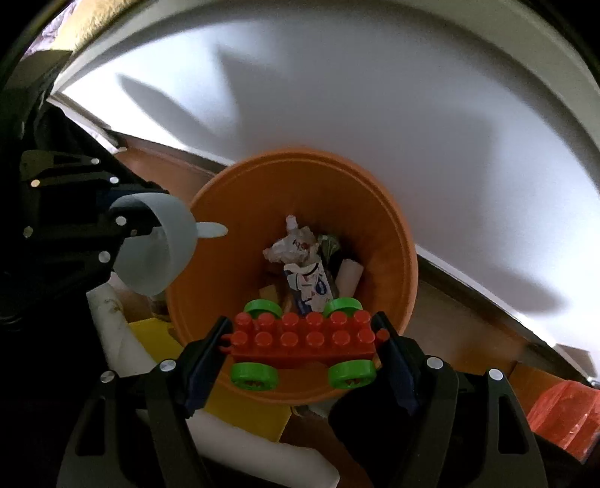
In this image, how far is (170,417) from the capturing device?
45mm

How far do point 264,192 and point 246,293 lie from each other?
161 millimetres

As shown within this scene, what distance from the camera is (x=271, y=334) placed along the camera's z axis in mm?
88

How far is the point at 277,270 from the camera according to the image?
1.240ft

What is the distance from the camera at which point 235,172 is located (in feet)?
0.682

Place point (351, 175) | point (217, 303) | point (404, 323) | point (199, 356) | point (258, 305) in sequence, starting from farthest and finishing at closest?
point (217, 303)
point (351, 175)
point (404, 323)
point (258, 305)
point (199, 356)

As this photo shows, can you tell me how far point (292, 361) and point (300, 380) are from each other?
14.3cm

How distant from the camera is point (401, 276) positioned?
0.182 metres

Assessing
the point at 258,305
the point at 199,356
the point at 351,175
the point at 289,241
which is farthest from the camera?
the point at 289,241

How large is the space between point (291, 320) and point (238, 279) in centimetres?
25.1

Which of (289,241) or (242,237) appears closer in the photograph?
(242,237)

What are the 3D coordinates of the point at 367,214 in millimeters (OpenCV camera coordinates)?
(65, -46, 221)

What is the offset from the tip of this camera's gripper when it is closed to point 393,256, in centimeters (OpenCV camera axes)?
(8.3, -4.0, 7.3)

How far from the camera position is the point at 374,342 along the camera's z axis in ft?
0.291

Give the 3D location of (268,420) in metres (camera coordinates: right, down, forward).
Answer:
(-0.044, 0.209, 0.247)

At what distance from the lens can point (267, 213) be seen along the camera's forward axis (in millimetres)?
296

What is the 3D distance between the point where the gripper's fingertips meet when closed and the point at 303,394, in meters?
0.097

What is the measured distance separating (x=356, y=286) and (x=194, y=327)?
23.5cm

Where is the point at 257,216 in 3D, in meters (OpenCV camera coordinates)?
(-0.058, -0.058, 0.291)

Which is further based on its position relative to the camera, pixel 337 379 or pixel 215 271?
pixel 215 271

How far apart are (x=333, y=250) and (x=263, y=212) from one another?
0.415 ft

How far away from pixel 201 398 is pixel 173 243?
78mm

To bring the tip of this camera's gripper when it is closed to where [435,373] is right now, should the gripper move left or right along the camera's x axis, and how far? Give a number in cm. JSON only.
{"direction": "right", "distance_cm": 4.4}

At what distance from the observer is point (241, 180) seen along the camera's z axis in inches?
8.66

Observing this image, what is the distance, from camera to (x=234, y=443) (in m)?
0.164

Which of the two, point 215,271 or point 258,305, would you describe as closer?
point 258,305

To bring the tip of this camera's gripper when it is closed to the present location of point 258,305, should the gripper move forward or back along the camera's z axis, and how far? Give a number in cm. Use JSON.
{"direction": "back", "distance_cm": 2.9}
